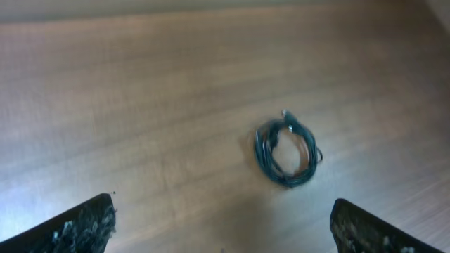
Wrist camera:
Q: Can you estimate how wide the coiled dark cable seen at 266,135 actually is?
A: 5.0 in
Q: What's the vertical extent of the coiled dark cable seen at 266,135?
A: 0.7 in
